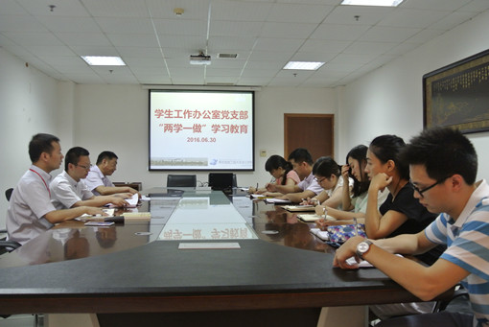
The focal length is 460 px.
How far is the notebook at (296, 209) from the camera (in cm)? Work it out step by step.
Edge pixels: (283, 208), (314, 208)
Real size ≈ 24.0 cm
Size in the image = 314 − 283 = 31 px
Depth = focal length × real size ÷ size in the image = 460 × 24.0 ÷ 31 = 356.1 cm
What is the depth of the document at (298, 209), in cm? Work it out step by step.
Edge pixels: (283, 208), (314, 208)
Real size ≈ 24.0 cm
Size in the image = 314 − 283 = 31 px
Depth = focal length × real size ÷ size in the image = 460 × 24.0 ÷ 31 = 356.1 cm
